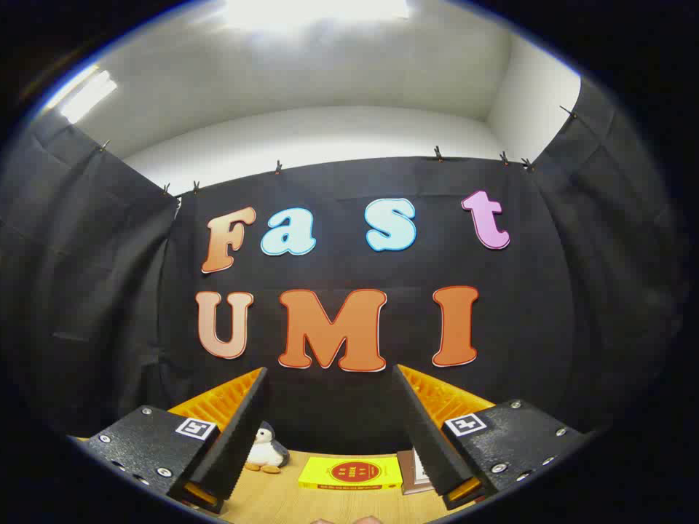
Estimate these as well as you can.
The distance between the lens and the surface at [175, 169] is 5.4 ft.
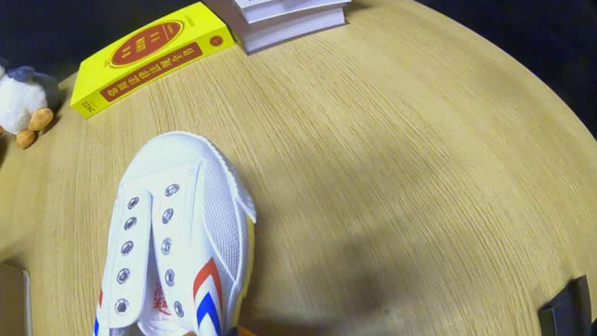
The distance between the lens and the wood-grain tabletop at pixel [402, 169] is 0.8 ft.
